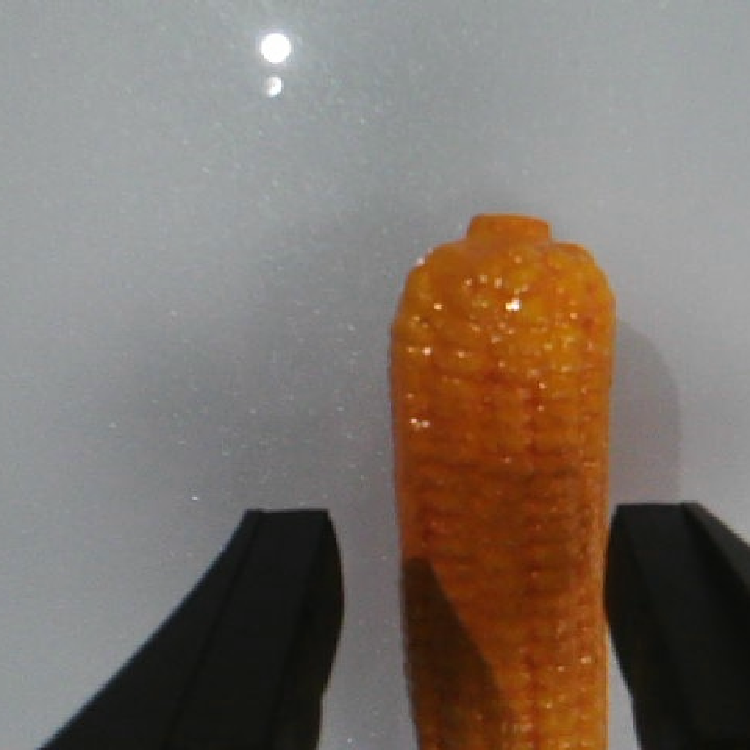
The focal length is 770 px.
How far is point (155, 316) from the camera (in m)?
0.197
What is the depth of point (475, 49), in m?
0.189
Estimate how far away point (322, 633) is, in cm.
10.1
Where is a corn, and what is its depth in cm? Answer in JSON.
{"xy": [507, 313], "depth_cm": 14.1}
